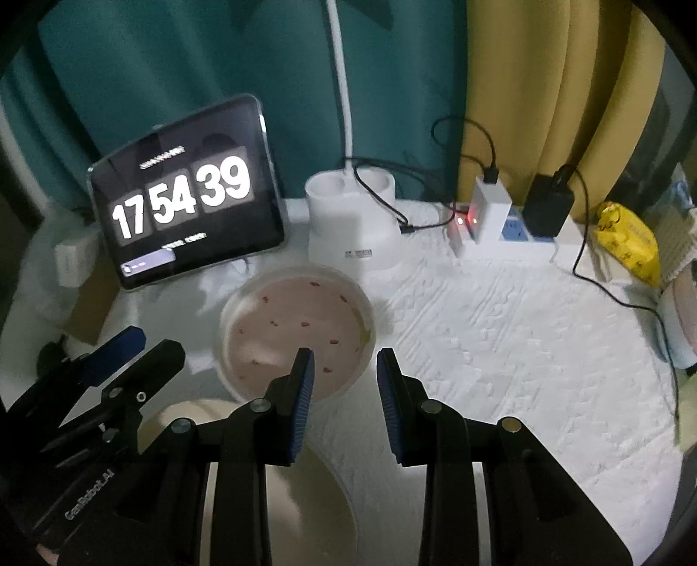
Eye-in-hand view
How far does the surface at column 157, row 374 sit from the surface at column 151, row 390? 10 millimetres
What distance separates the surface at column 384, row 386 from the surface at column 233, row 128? 272 millimetres
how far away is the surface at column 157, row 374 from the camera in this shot 102 millimetres
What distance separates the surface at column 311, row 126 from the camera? 240 millimetres
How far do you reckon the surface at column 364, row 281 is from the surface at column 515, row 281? 166 millimetres
